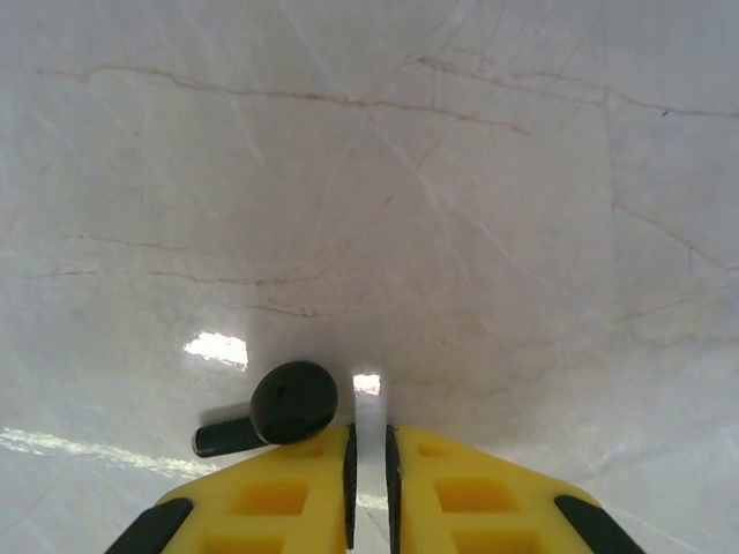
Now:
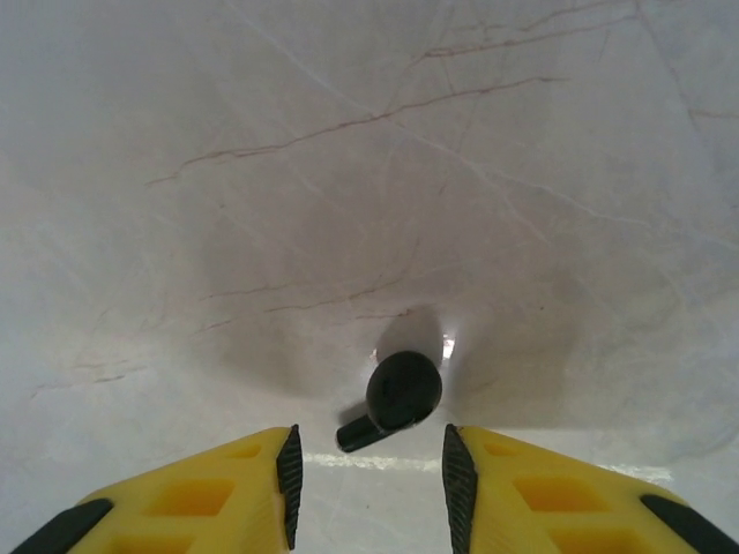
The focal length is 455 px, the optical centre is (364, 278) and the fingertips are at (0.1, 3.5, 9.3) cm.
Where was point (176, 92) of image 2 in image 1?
out of view
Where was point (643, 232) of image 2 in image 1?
[548, 294]
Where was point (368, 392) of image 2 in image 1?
[256, 397]
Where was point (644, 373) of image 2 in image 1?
[509, 420]
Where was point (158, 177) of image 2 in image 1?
[59, 68]
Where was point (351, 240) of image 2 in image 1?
[278, 221]
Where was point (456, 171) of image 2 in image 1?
[409, 185]
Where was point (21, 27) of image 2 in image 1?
out of view
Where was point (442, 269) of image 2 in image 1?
[363, 279]
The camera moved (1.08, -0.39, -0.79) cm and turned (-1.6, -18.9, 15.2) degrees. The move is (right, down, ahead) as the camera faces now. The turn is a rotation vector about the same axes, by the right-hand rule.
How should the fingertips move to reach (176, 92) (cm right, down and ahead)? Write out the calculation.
Same point in image 1: out of view, so can't triangulate
Estimated depth ≈ 7.7 cm
Right of the camera = (x − centre x) × depth / focal length = (176 − 364) × 7.7 / 455 = -3.2 cm
Down from the camera = (y − centre y) × depth / focal length = (92 − 278) × 7.7 / 455 = -3.1 cm
Offset = (right, down, depth) − fingertips = (-3.2, -3.1, 7.7) − (0.1, 3.5, 9.3) = (-3.3, -6.6, -1.6) cm
Between the fingers? no
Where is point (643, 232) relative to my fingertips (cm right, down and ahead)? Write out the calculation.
Same point in image 1: (548, 294)
Lens distortion: small
Without the rotation = (548, 294) rotated by (1.6, 18.9, -15.2) degrees = (752, 201)
Parallax in x = 752 − 643 = 109 px
Pixels from centre = 752 − 364 = 388 px
Depth = (focal length × move right − pixels from centre × move ahead) / parallax = (455 × 1.08 − 388 × (-0.79)) / 109 = (491.4 − (-306.52)) / 109 = 797.92 / 109 = 7.3 cm
Right of the camera = (x − centre x) × depth / focal length = (643 − 364) × 7.3 / 455 = 4.5 cm
Down from the camera = (y − centre y) × depth / focal length = (232 − 278) × 7.3 / 455 = -0.7 cm
Offset = (right, down, depth) − fingertips = (4.5, -0.7, 7.3) − (0.1, 3.5, 9.3) = (4.4, -4.2, -2.0) cm
Between the fingers? no
